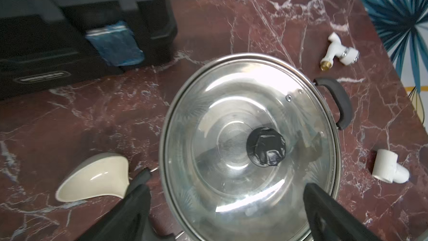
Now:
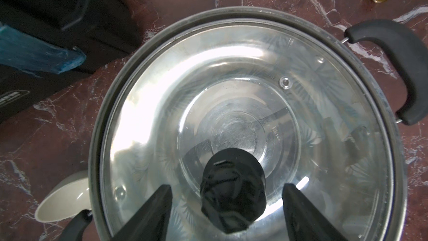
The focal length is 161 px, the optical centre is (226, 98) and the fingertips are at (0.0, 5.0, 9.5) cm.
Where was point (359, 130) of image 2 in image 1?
[319, 132]
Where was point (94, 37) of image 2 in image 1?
[158, 48]
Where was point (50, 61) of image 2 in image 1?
[122, 56]
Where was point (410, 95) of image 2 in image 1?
[341, 115]
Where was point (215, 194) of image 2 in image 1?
[265, 141]
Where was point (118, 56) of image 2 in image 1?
[152, 64]
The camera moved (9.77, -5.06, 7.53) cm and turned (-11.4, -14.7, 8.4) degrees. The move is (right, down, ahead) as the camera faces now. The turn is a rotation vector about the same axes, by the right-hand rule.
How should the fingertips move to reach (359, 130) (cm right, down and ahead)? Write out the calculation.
Match in image 1: (319, 132)
Lens distortion: small
With the camera's turn undone = (319, 132) rotated by (11.4, 14.7, -8.4) degrees = (386, 83)
Disparity in y = 83 - 130 = -47 px
Pixels from centre = 83 - 98 = -15 px
Depth = (focal length · move down - pixels from centre · move ahead) / disparity = (161 · (-5.06) - (-15) · 7.53) / (-47) = (-814.66 - (-112.95)) / (-47) = -701.71 / (-47) = 14.9 cm
Right of the camera ≈ 12.3 cm
Down from the camera ≈ 2.7 cm
Offset = (right, down, depth) - fingertips = (12.3, 2.7, 14.9) - (0.0, 5.0, 9.5) = (12.3, -2.3, 5.4) cm
Is that point where the fingertips would close? no
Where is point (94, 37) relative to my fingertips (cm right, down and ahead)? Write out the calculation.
Match in image 1: (158, 48)
Lens distortion: small
With the camera's turn undone = (158, 48) rotated by (11.4, 14.7, -8.4) degrees = (191, 24)
Disparity in x = 191 - 94 = 97 px
Pixels from centre = 191 - 226 = -35 px
Depth = (focal length · move right - pixels from centre · move ahead) / disparity = (161 · 9.77 - (-35) · 7.53) / 97 = (1572.97 - (-263.55)) / 97 = 1836.52 / 97 = 18.9 cm
Right of the camera ≈ -15.5 cm
Down from the camera ≈ -6.7 cm
Offset = (right, down, depth) - fingertips = (-15.5, -6.7, 18.9) - (0.0, 5.0, 9.5) = (-15.5, -11.7, 9.4) cm
Is that point where the fingertips would close? no
